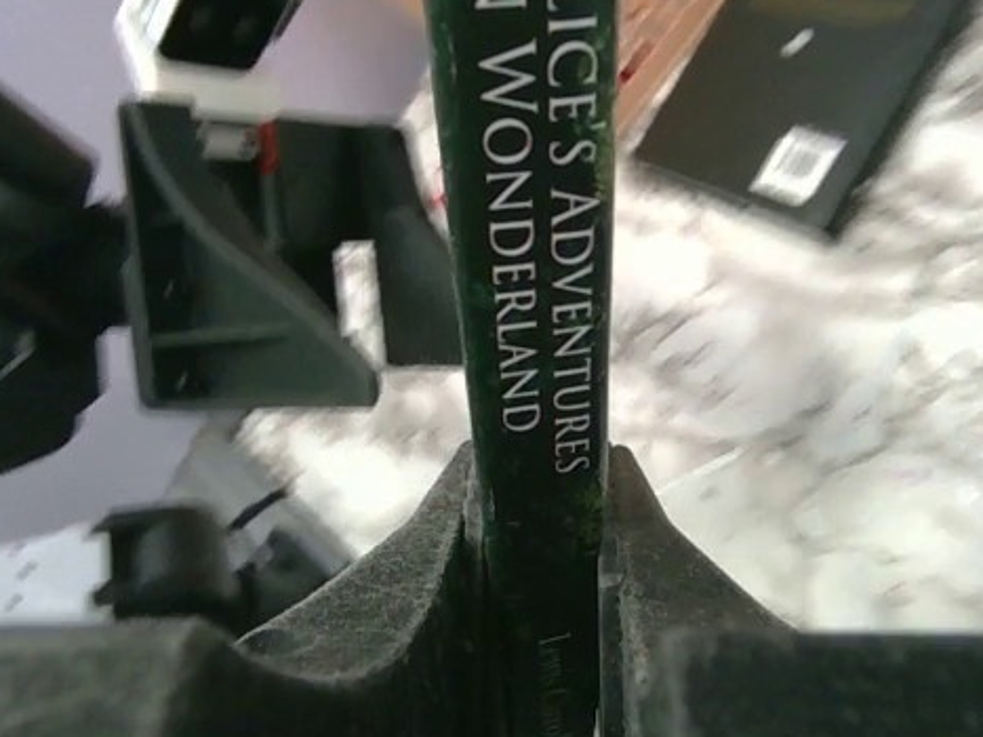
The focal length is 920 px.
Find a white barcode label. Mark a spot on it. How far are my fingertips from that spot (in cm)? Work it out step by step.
Where the fingertips would meet: at (556, 465), depth ~ 14.9 cm
White barcode label: at (796, 165), depth ~ 46.0 cm
Ahead = object depth - fingertip depth = 46.0 - 14.9 = 31.1 cm
Right of the fingertips ~ 11.0 cm
Down from the fingertips ~ -11.1 cm
Straight-line distance = sqrt(ahead**2 + right**2 + down**2) = sqrt(31.1**2 + 11.0**2 + (-11.1)**2) = 34.8 cm
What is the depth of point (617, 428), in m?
0.498
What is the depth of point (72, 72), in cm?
67.1
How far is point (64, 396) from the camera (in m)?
0.379
